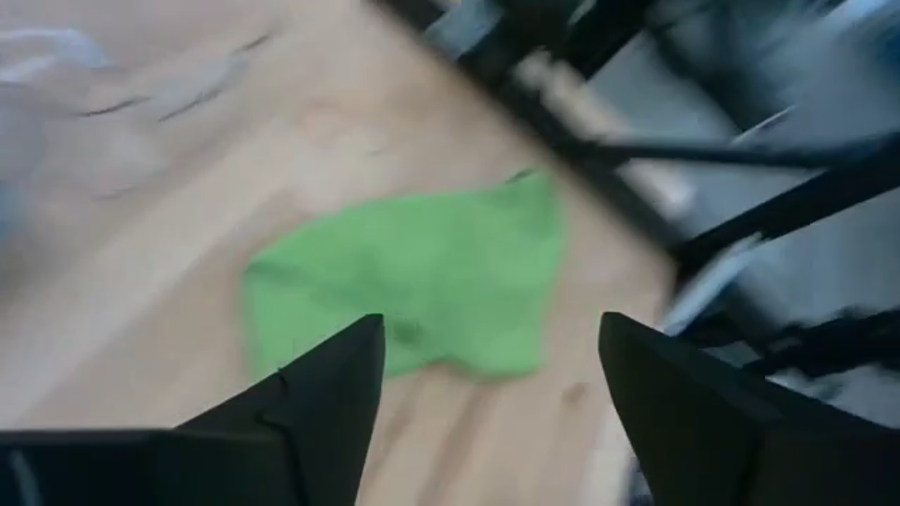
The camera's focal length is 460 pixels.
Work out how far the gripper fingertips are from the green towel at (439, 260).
0.32 metres.
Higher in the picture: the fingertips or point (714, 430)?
The fingertips.
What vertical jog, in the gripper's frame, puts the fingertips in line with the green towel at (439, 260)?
0.09 metres down.
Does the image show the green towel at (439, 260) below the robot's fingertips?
No.
